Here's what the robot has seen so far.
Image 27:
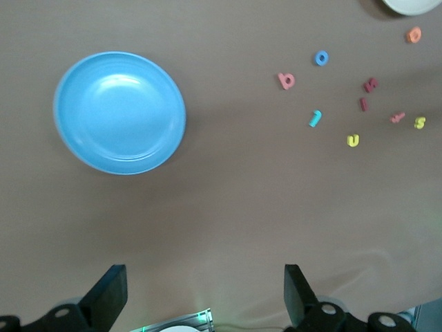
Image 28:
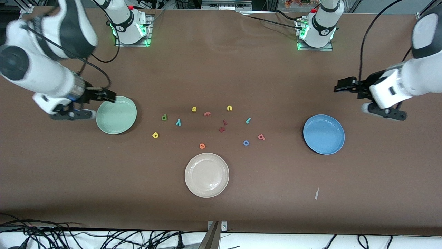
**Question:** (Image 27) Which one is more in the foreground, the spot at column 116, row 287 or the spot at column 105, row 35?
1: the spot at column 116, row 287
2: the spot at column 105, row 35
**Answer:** 1

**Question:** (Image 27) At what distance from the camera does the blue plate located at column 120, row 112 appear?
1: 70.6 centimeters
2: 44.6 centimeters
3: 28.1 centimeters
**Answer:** 2

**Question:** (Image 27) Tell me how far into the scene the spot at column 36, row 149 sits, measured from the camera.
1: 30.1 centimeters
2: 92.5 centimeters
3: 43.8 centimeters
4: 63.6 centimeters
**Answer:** 3

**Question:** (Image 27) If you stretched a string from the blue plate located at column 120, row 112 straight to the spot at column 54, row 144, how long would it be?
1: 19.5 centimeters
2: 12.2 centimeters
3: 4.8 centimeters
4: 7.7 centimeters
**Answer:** 2

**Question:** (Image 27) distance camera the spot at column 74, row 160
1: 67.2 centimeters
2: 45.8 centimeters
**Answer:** 2

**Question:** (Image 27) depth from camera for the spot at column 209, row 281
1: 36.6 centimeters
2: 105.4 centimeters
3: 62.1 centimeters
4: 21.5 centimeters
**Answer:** 3

